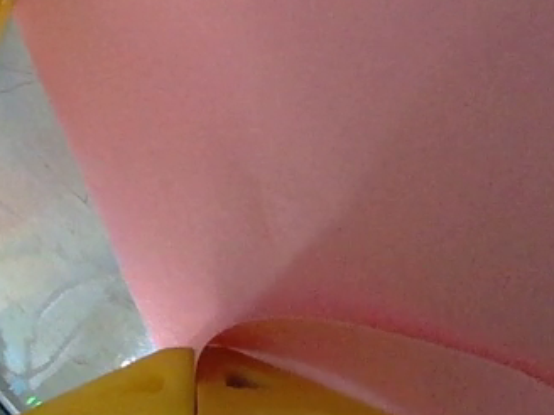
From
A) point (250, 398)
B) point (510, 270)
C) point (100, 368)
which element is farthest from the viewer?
point (100, 368)

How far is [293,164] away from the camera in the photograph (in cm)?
6.8

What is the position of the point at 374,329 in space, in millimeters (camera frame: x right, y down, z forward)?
(10, 13, 73)

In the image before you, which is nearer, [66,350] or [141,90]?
[141,90]

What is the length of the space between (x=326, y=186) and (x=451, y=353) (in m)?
0.019

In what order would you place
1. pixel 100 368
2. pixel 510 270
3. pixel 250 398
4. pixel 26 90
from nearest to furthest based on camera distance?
pixel 510 270 → pixel 250 398 → pixel 26 90 → pixel 100 368

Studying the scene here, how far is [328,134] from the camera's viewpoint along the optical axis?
0.062 m

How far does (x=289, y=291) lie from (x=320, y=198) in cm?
1.8

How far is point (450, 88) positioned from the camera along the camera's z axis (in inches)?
1.96

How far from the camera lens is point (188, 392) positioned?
78 mm

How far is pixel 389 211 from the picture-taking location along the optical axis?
0.203 ft

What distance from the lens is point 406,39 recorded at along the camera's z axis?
5.0 centimetres

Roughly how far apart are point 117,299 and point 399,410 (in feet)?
0.235

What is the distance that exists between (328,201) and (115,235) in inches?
2.21

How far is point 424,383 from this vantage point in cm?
7.1

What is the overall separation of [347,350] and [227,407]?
0.58 inches

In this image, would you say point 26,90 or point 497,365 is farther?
point 26,90

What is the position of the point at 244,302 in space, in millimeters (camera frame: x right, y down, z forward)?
(-5, 13, 92)

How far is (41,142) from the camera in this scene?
11.5 cm

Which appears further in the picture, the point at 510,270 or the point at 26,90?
the point at 26,90

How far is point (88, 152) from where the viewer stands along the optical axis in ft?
0.334

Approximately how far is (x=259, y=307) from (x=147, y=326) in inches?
1.71

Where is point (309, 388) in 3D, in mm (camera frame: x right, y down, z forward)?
(4, 21, 81)
